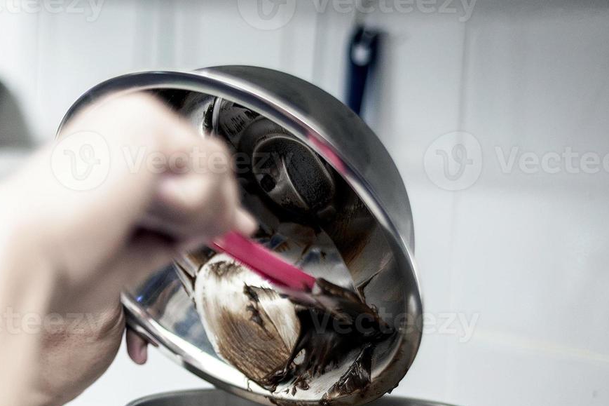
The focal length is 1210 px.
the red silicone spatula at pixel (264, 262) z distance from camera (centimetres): 64
